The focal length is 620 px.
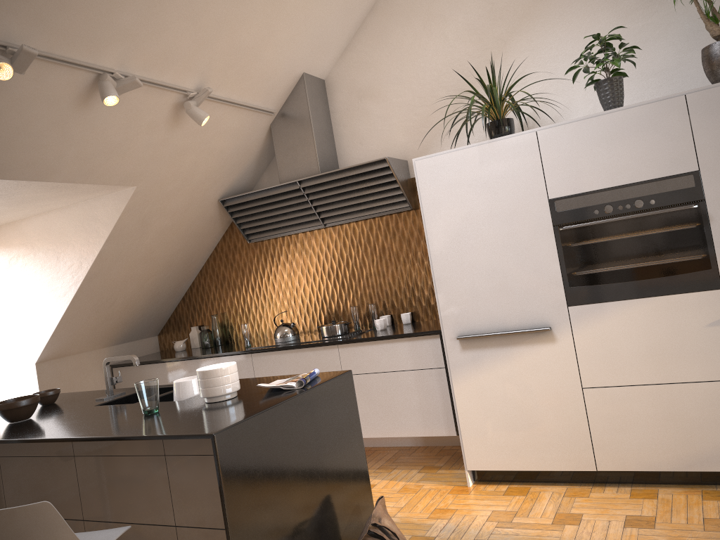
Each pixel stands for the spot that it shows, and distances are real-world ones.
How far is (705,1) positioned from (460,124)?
165cm

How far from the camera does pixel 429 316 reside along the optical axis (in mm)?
4631

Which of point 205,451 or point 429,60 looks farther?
point 429,60

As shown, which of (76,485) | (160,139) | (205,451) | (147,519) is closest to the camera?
(205,451)

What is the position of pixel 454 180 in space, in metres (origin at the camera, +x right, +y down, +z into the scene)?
(0.56, -0.37, 3.68)

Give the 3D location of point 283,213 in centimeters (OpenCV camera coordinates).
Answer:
(-64, -25, 519)

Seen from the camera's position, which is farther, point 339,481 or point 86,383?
point 86,383

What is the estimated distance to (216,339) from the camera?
546cm

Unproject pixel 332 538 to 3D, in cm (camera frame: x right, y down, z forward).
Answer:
(-12, 125, 265)

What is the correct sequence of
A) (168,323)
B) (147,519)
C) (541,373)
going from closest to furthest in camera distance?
(147,519) < (541,373) < (168,323)

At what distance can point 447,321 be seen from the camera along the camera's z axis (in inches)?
147

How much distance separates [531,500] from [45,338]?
365 cm

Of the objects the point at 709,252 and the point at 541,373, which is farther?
the point at 541,373

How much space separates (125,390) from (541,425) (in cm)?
239

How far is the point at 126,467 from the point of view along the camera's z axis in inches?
111

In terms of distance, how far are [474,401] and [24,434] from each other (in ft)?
7.71

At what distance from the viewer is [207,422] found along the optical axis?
2350 mm

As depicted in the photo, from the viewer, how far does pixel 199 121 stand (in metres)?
3.90

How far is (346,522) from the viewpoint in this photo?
2.76 m

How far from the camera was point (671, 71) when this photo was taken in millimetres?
3830

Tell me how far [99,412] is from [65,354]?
7.60ft

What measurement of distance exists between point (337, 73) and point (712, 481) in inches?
144

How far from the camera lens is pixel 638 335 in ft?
10.7
